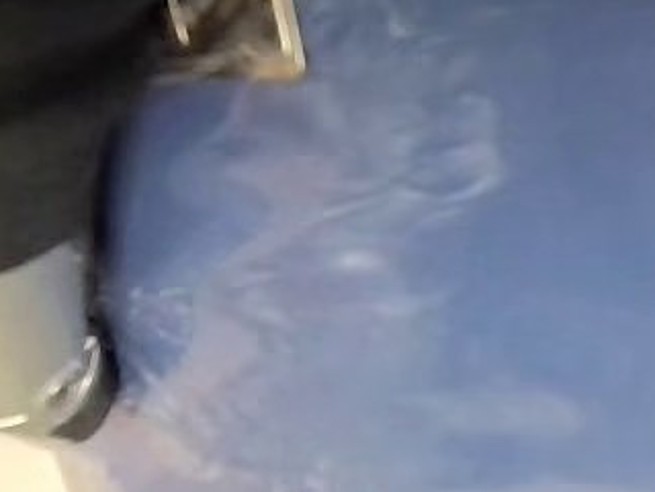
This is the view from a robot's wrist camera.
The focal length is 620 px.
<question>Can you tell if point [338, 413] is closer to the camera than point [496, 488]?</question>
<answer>No.</answer>
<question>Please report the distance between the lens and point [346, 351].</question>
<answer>That's 16.3 centimetres.</answer>
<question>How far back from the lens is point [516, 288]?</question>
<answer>Looks like 13.0 centimetres.</answer>
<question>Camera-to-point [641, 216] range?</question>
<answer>I'd estimate 11.4 centimetres.</answer>
